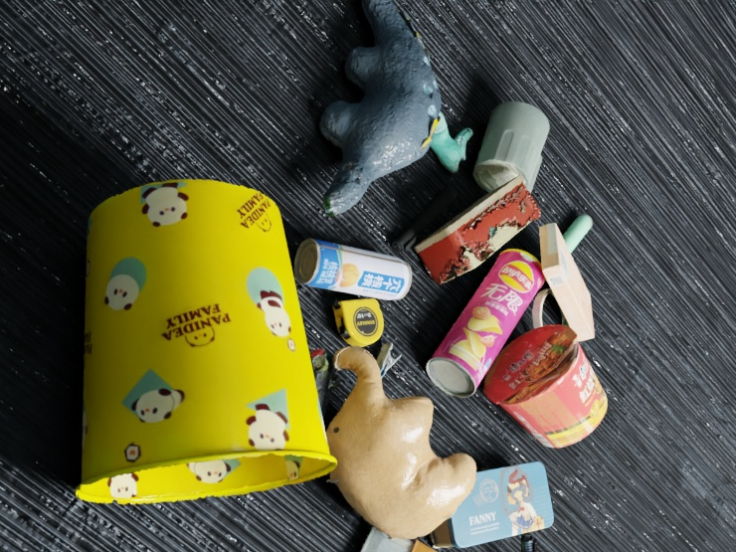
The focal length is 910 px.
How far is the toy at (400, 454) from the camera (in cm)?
100.1
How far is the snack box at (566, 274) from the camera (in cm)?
124.8
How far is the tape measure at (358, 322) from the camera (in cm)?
107.2
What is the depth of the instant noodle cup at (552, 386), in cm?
117.8
